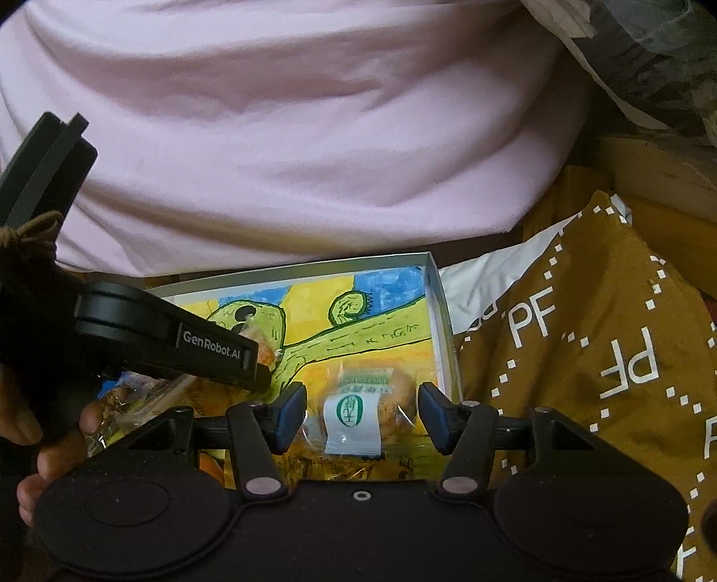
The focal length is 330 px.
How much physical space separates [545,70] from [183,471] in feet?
1.420

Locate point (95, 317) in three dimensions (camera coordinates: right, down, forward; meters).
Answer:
(-0.101, 0.003, 0.097)

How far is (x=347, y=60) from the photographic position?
0.893 ft

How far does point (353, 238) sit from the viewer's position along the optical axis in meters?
0.313

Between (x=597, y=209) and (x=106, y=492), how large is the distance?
0.233 m

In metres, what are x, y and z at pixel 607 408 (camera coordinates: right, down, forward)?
(0.118, 0.048, 0.125)

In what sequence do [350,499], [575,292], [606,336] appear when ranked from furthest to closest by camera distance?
[575,292]
[606,336]
[350,499]

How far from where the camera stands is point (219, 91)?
0.281 meters

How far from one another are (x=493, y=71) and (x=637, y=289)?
0.962ft

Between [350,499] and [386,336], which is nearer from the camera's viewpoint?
[350,499]

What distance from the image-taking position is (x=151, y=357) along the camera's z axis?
0.381 ft

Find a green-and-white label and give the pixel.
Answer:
(358, 403)

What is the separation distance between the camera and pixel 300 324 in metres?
0.303

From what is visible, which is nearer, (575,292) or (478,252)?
(575,292)

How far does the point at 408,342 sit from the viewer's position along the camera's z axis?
26.1 cm

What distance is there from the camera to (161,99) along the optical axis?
10.96 inches

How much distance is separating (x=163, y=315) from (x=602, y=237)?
218 millimetres

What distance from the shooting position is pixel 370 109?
0.309 metres
